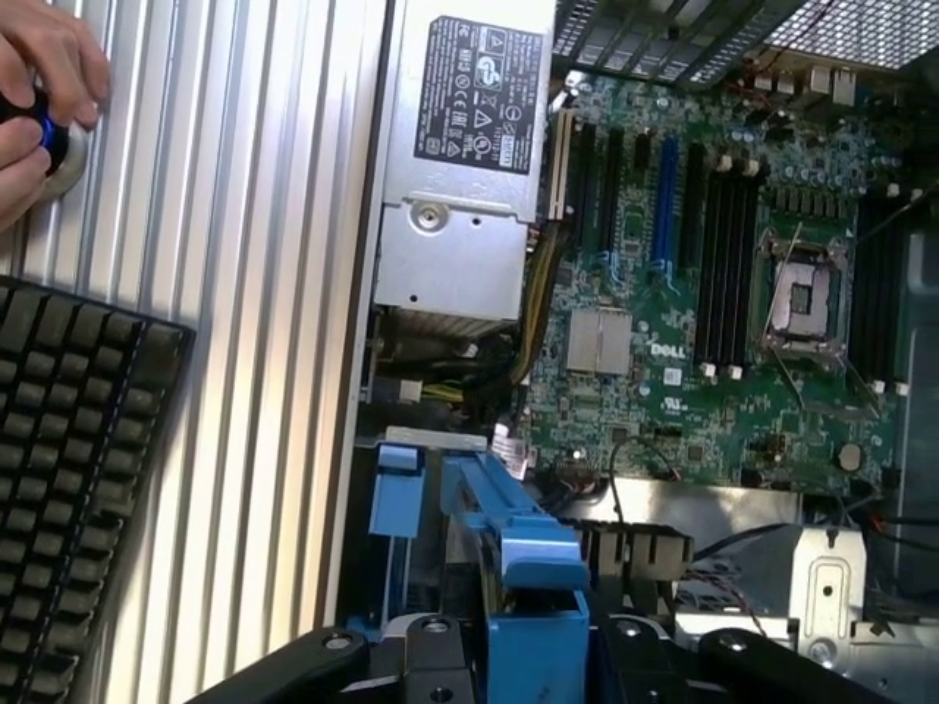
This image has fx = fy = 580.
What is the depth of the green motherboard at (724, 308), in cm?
42.1
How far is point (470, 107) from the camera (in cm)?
24.6
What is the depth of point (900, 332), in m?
0.431
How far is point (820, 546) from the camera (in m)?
0.334
